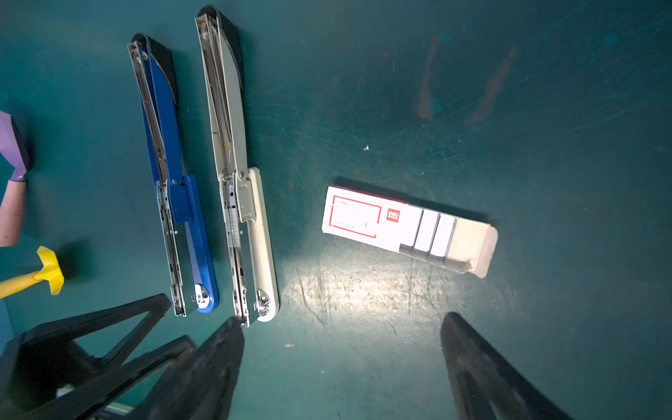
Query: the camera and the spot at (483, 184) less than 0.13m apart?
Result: no
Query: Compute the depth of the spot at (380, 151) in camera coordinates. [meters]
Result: about 0.201m
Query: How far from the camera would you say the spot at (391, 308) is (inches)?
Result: about 8.4in
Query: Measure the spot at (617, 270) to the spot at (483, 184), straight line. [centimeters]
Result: about 9.9cm
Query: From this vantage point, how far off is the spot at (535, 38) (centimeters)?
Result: about 16.0cm
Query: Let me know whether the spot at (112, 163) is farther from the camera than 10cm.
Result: yes
